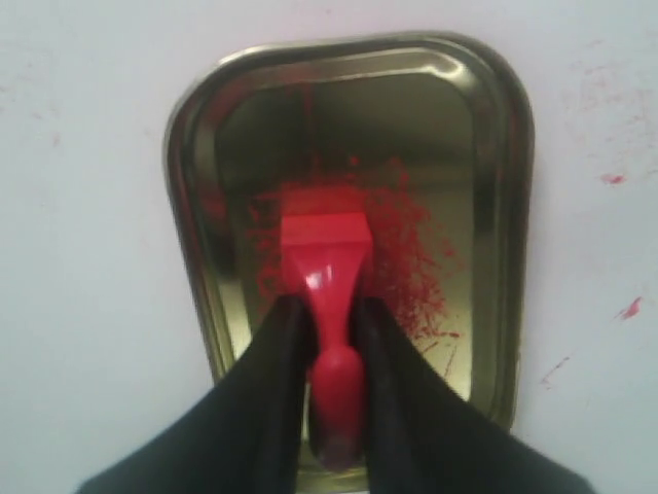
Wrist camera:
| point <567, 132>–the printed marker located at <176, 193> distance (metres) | Not in this picture |
| camera depth of point <76, 354> (metres) | 0.145 |
| pixel of the small red plastic stamp | <326, 242> |
